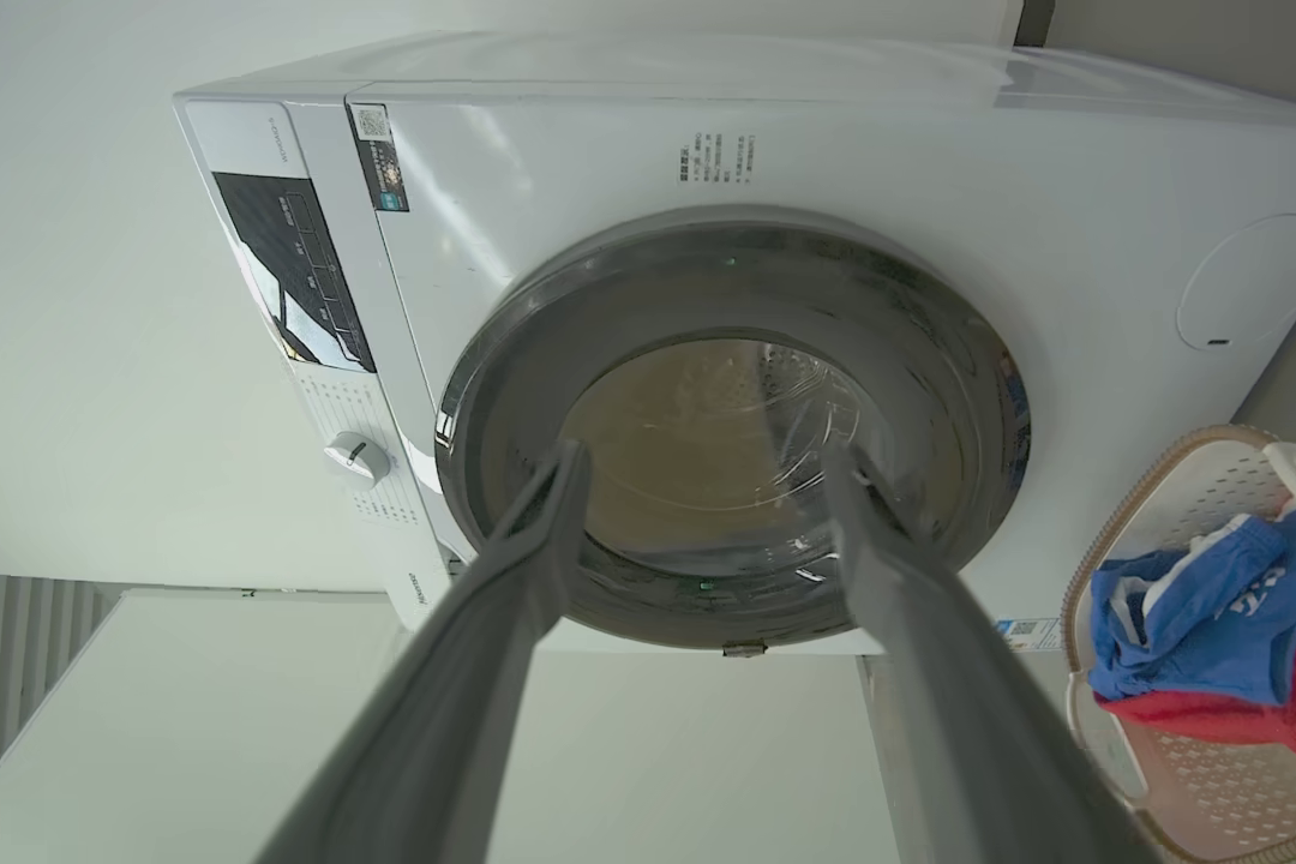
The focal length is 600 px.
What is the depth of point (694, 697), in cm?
139.2
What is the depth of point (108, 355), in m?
1.145
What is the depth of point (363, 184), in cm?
38.1
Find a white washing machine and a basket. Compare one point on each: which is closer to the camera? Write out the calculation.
White washing machine: pixel (699, 250), depth ~ 35.7 cm
Basket: pixel (1227, 802), depth ~ 44.2 cm
Comparison: 35.7 < 44.2
Closer: white washing machine
